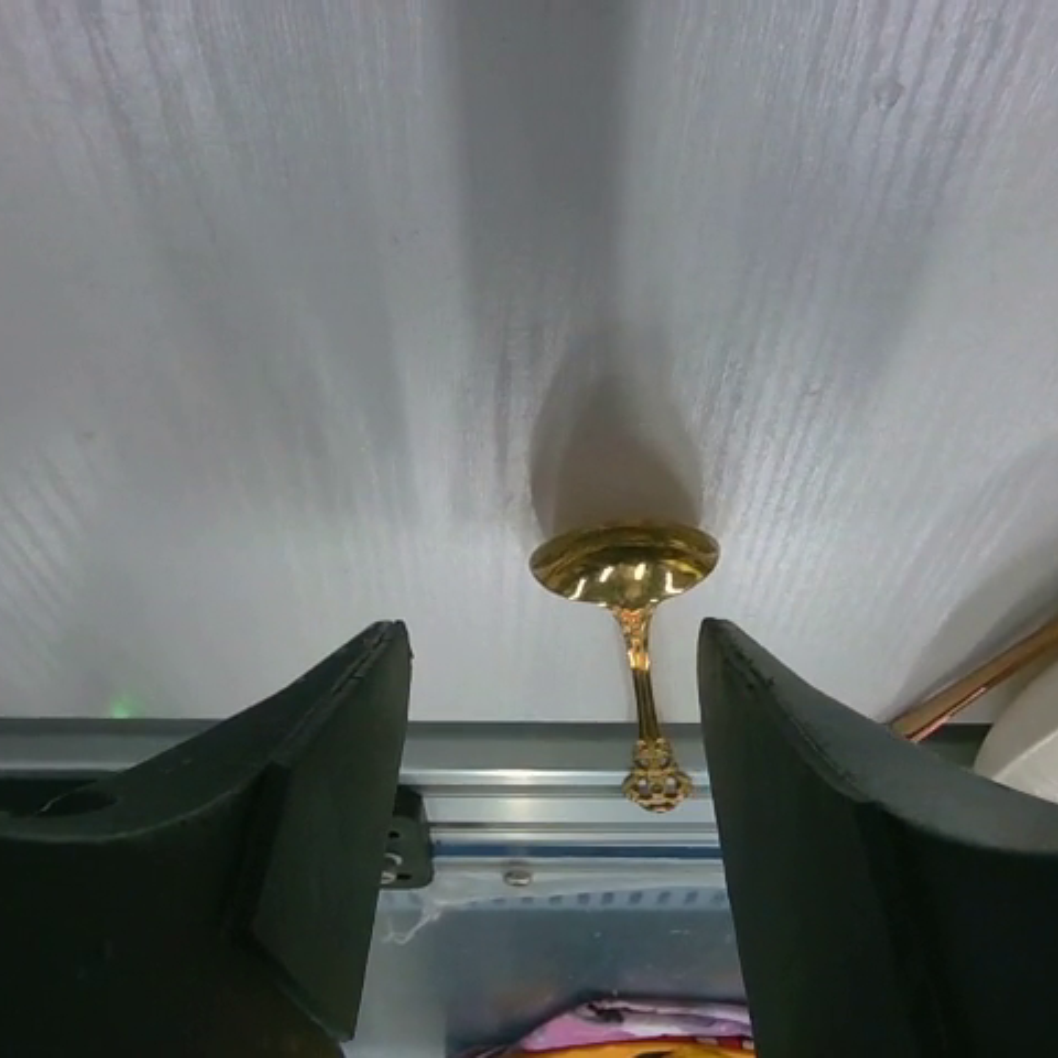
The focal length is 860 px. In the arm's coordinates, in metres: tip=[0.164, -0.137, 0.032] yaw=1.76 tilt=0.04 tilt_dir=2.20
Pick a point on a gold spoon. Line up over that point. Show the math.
Gold spoon: at (629, 567)
Spot straight below the gripper: (547, 550)
Offset right in the picture: about 0.015 m
Offset up in the picture: about 0.000 m
Picture right, in the arm's axes = (cos(yaw), sin(yaw)) = (cos(1.76), sin(1.76)) = (-0.188, 0.982)
Picture up, in the arm's axes = (-sin(yaw), cos(yaw)) = (-0.982, -0.188)
Move = offset right * picture right + offset up * picture up = 0.015 * (-0.188, 0.982) + 0.000 * (-0.982, -0.188) = (-0.003, 0.015) m
Goal = tip + move = (0.164, -0.137) + (-0.003, 0.015) = (0.161, -0.122) m
Length of the move = sqrt((-0.003)^2 + 0.015^2) = 0.015 m
Lined up before moving (within 0.02 m)? 0.015 < 0.02, so yes
